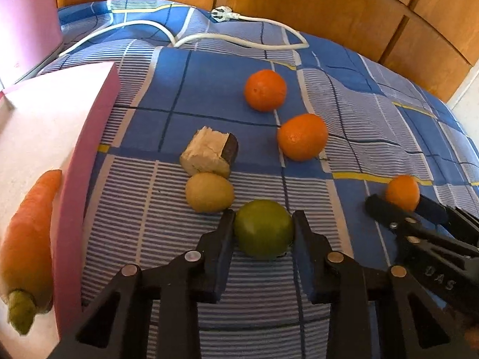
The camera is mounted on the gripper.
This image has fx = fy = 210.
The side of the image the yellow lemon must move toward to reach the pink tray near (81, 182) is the left.
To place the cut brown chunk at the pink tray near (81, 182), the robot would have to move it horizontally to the left in the image.
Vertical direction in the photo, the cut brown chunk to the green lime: down.
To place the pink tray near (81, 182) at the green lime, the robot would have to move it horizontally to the right in the image.
